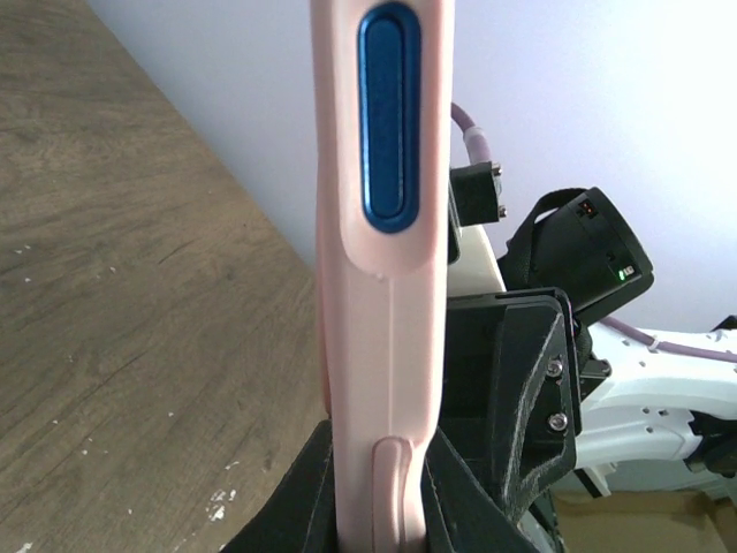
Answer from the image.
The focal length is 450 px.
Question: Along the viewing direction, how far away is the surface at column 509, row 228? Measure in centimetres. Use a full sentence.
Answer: Measured from the camera, the surface at column 509, row 228 is 66 cm away.

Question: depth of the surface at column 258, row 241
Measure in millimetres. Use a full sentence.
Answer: The surface at column 258, row 241 is at a depth of 604 mm.

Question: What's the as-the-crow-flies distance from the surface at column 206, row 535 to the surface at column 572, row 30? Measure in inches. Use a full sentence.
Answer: The estimated distance from the surface at column 572, row 30 to the surface at column 206, row 535 is 26 in.

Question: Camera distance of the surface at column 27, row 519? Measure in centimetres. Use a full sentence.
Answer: The camera is separated from the surface at column 27, row 519 by 25 cm.

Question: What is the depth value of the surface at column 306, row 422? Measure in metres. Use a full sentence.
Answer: The surface at column 306, row 422 sits 0.49 m from the camera.

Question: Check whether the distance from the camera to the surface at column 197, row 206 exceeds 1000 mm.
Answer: No

